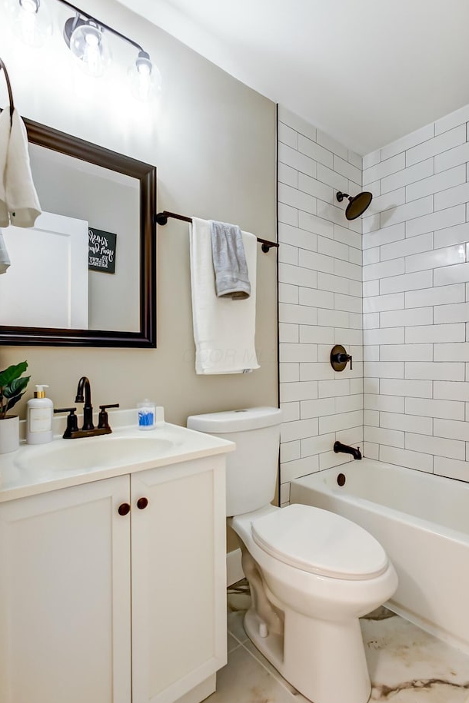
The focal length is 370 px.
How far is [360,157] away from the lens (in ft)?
8.55

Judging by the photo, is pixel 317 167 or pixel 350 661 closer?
pixel 350 661

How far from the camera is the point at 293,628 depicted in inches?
49.6

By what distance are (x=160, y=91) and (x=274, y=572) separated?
1.90 metres

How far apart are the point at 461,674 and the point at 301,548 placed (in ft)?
2.50

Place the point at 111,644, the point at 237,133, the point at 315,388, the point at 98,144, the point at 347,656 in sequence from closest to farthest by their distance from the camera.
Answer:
the point at 111,644
the point at 347,656
the point at 98,144
the point at 237,133
the point at 315,388

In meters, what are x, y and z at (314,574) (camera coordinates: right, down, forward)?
(0.24, 0.67, 1.11)

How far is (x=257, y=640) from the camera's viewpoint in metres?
1.42

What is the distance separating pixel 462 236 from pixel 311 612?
2023mm

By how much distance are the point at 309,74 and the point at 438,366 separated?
1726mm

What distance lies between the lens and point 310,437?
7.17ft

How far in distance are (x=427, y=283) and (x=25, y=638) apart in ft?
7.89

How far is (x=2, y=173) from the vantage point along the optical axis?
1.07 metres

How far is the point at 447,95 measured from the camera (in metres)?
2.04

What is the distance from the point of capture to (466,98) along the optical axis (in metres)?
2.06

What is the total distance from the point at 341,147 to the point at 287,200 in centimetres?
71

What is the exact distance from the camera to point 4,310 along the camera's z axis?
1.21 metres

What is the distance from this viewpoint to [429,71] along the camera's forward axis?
6.19 ft

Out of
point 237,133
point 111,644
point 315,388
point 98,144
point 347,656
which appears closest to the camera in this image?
point 111,644

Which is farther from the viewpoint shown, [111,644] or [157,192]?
[157,192]

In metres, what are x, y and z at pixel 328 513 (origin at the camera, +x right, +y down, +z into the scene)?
(0.37, 0.63, 1.46)

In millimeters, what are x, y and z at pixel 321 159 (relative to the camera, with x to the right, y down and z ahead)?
(534, -1178, 2308)

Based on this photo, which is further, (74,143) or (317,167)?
(317,167)
